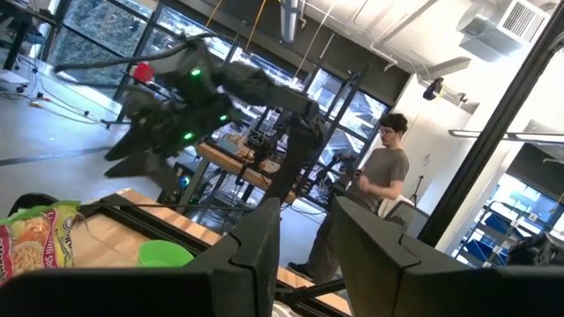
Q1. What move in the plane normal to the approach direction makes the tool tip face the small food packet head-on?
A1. left: 34.1 centimetres; down: 17.9 centimetres

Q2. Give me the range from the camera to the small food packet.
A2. approximately 37.6 centimetres

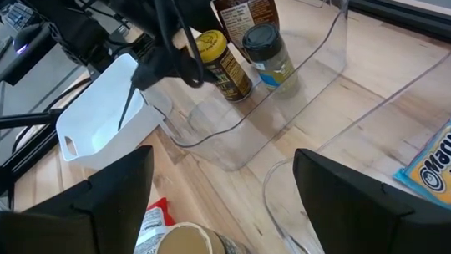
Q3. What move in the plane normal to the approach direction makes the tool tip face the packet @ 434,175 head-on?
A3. right: 18.3 centimetres; down: 7.0 centimetres

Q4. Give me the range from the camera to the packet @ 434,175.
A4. approximately 22.1 centimetres

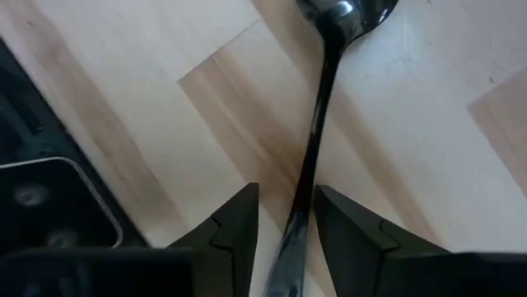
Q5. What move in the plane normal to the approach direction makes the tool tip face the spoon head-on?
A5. right: 1.5 centimetres; up: 6.5 centimetres

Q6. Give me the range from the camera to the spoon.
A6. approximately 8.5 centimetres

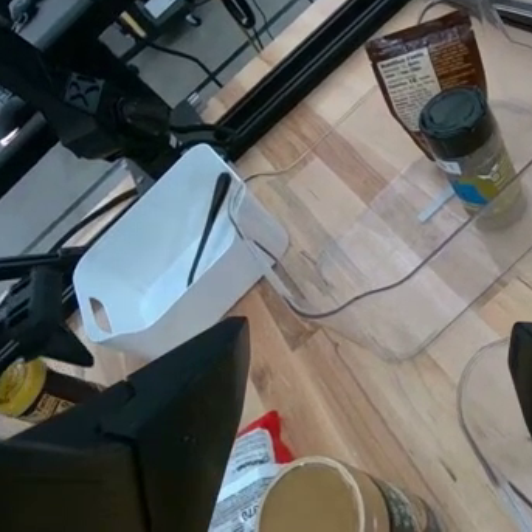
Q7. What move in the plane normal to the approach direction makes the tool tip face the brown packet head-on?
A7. right: 5.5 centimetres; up: 5.9 centimetres

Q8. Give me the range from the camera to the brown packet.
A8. approximately 36.6 centimetres

